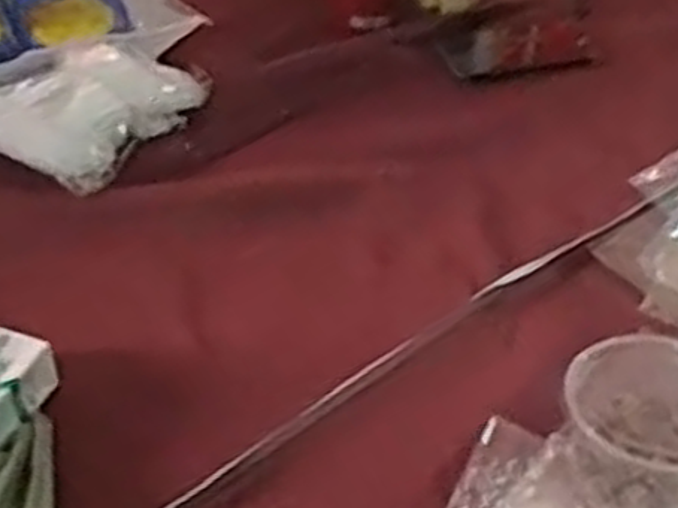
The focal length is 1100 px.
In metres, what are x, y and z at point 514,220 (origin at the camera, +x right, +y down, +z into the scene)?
(0.143, -0.027, 0.892)

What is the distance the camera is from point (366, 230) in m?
0.880

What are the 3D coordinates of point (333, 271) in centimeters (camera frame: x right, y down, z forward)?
(-0.4, 1.3, 83.9)

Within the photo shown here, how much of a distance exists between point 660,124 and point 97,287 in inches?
20.06

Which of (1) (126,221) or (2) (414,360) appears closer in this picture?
(2) (414,360)

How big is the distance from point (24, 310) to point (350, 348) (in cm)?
26.5

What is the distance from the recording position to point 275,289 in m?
0.824

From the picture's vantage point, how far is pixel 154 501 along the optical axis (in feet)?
2.243

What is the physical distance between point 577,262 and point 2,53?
55.5cm

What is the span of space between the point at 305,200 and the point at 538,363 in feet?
0.814

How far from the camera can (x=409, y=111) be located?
0.998m

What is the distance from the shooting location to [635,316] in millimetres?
806

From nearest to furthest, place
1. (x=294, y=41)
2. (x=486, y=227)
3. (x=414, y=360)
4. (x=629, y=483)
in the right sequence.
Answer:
(x=629, y=483)
(x=414, y=360)
(x=486, y=227)
(x=294, y=41)

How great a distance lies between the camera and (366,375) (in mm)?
771

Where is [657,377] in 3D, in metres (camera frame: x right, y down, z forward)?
(0.200, 0.078, 0.683)

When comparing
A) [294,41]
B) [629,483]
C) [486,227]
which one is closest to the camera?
[629,483]

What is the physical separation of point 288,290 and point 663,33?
1.704ft

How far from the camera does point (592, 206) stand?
35.63 inches

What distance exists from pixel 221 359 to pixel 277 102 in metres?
0.318

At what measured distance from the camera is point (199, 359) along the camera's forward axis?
30.35 inches

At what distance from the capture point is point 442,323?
0.806 meters

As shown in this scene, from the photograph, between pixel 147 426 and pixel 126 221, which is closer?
pixel 147 426
